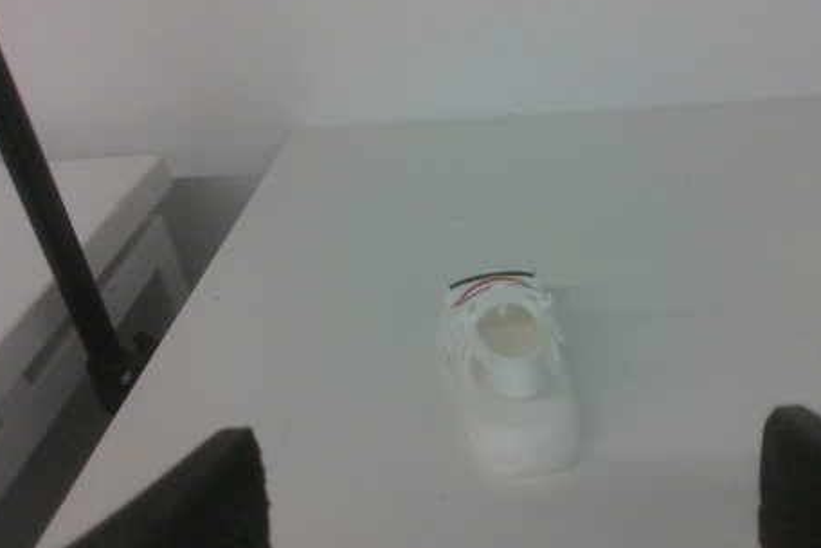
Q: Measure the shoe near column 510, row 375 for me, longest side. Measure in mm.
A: 92 millimeters
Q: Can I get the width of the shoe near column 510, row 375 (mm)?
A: 45 millimeters
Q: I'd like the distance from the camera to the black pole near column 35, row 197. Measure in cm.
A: 43.2 centimeters
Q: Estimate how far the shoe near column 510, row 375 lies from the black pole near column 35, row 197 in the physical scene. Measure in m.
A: 0.283 meters
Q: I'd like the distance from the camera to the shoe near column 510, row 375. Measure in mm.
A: 322 millimeters
